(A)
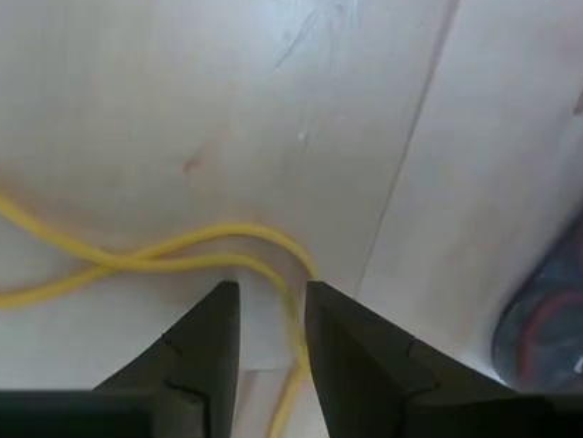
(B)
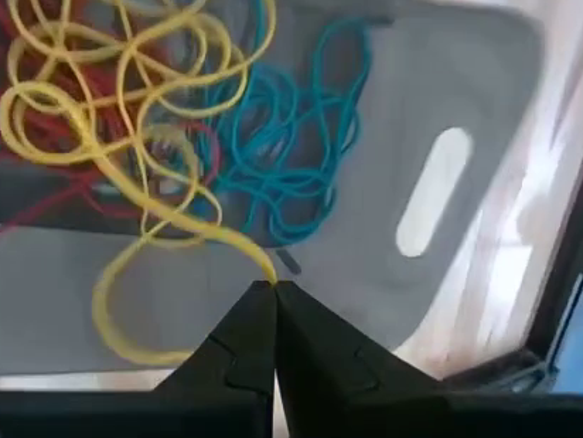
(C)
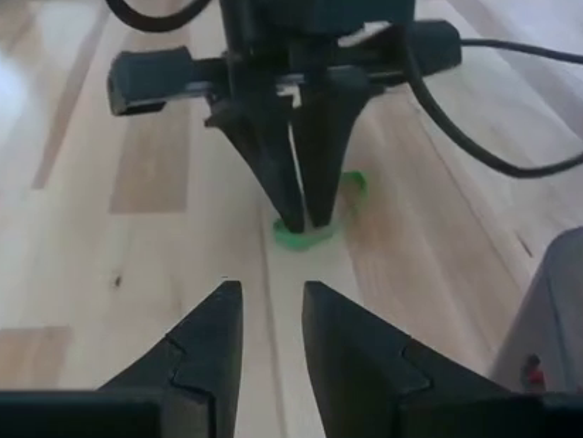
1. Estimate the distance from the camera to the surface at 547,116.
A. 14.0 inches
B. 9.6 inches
A. 14.0 inches
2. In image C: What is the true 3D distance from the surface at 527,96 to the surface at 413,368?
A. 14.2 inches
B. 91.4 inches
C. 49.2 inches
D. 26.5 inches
A. 14.2 inches
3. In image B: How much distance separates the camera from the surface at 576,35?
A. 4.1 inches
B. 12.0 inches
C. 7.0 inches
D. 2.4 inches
B. 12.0 inches
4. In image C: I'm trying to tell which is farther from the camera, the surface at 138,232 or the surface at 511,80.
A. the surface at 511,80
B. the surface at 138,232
A. the surface at 511,80
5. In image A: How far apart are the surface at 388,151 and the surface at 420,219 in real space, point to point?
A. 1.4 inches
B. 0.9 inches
B. 0.9 inches
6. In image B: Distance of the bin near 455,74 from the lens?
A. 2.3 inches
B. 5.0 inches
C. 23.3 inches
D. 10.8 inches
D. 10.8 inches
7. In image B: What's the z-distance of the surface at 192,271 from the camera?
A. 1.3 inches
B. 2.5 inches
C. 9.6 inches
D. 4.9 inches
C. 9.6 inches
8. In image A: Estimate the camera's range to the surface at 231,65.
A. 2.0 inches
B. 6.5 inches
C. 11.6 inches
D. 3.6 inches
D. 3.6 inches
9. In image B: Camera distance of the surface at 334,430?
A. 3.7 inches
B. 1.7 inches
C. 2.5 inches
C. 2.5 inches
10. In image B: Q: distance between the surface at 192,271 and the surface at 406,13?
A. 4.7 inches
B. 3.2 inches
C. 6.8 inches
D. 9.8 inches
C. 6.8 inches
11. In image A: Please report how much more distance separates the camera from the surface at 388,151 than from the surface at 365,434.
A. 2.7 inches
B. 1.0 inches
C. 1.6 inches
C. 1.6 inches
